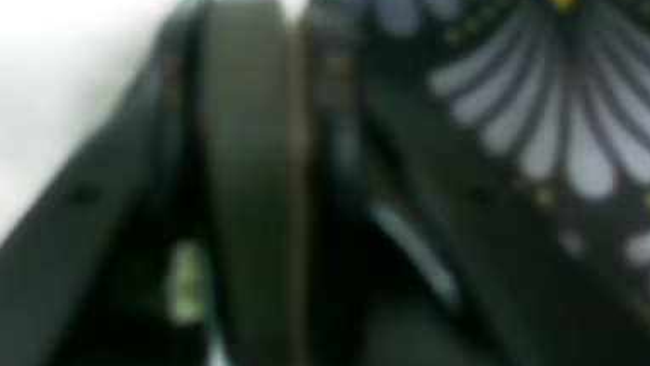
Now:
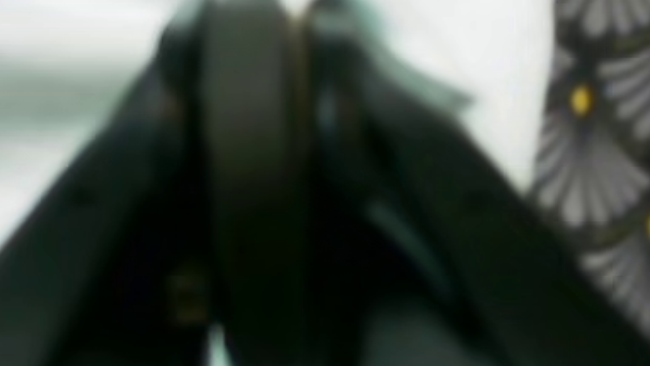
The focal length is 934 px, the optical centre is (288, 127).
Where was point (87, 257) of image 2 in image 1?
on the gripper
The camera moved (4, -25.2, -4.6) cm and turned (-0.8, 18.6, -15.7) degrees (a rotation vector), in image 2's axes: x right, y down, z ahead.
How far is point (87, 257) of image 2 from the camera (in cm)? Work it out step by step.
Match in image 1: it moves with the camera, so can't triangulate
Depth by eye ≈ 7.6 cm
